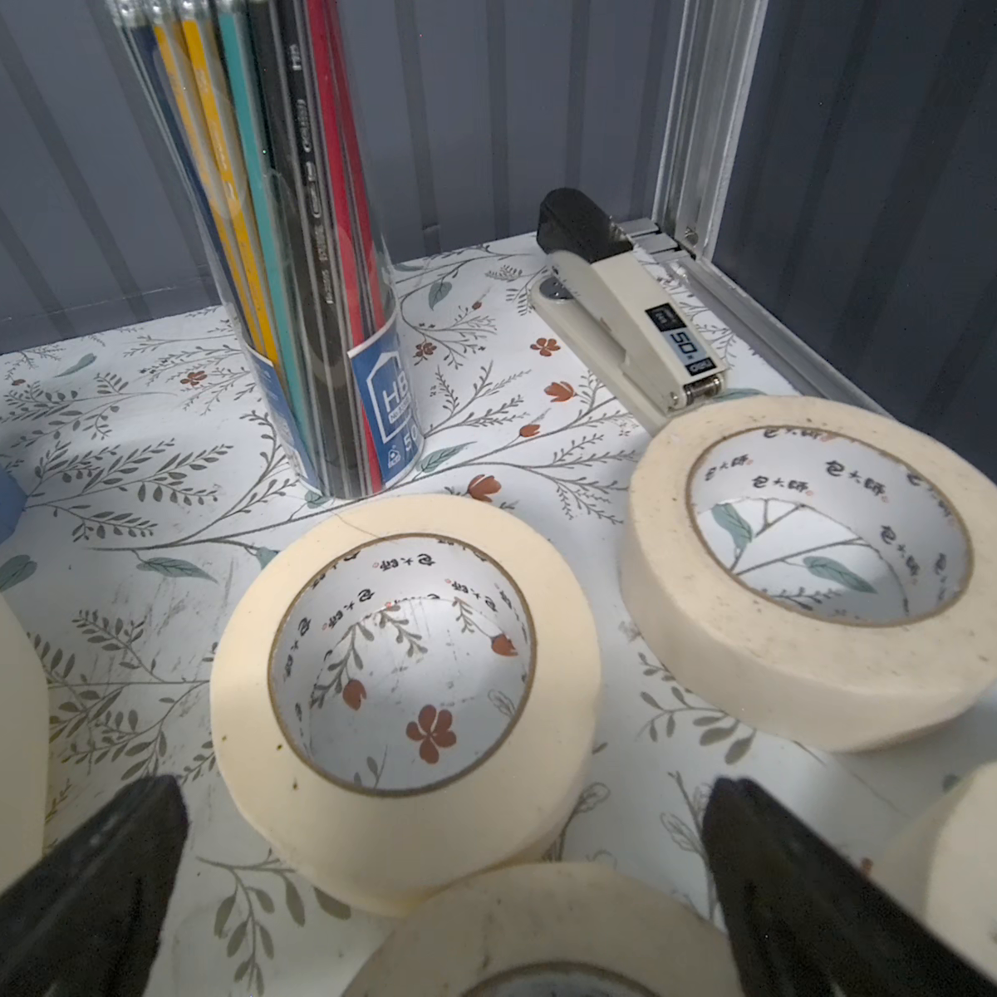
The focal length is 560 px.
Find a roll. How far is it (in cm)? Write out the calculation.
Pixel: (836, 576)
Edges: (752, 725), (902, 425)
Size in pixels = sqrt((902 - 752)**2 + (725 - 425)**2) = 335 px
Actual size ~ 11.8 cm
Depth = focal length * actual size / size in pixels = 560 * 11.8 / 335 = 19.7 cm
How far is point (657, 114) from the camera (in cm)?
42.7
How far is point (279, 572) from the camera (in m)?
0.195
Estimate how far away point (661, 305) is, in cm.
26.6
